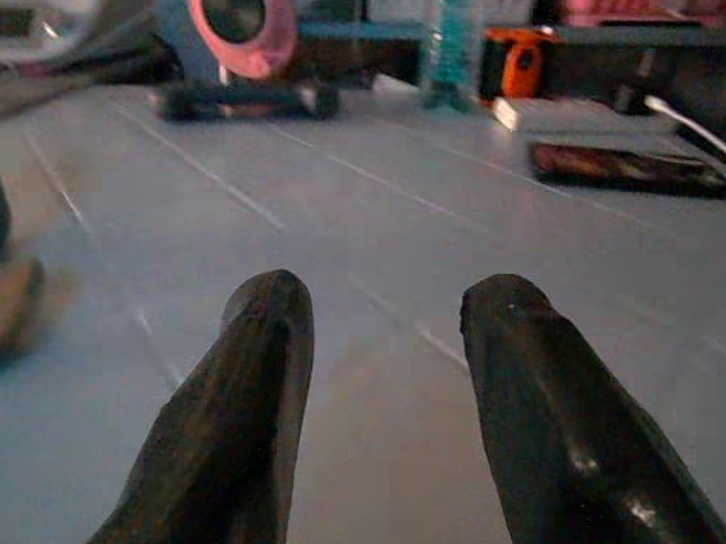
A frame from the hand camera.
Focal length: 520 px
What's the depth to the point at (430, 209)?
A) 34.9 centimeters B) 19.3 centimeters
A

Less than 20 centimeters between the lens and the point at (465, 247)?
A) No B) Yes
A

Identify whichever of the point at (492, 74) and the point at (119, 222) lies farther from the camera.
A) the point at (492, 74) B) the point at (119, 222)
A

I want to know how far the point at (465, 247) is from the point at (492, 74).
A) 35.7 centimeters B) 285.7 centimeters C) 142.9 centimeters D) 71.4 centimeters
A

